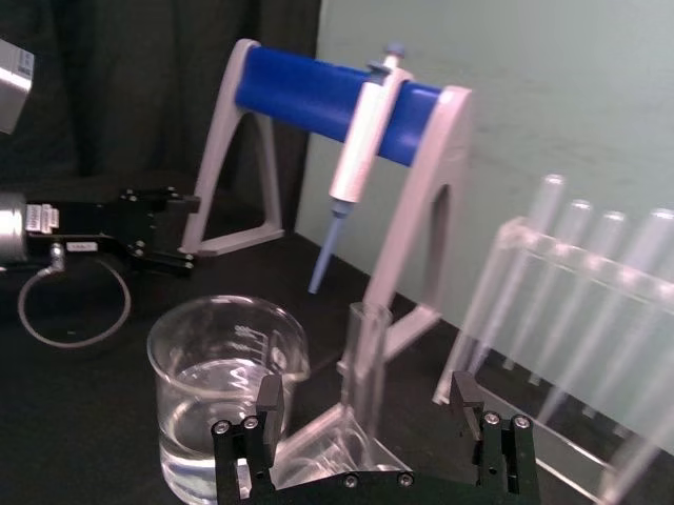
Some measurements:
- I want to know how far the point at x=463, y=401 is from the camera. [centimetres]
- approximately 14.6 cm
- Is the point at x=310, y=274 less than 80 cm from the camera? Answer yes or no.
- yes
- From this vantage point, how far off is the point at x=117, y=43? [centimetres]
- approximately 69.3 cm
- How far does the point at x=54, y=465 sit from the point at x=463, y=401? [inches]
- approximately 12.0 in
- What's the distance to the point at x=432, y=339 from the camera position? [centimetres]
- approximately 48.9 cm
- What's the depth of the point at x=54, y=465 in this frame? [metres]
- approximately 0.294 m
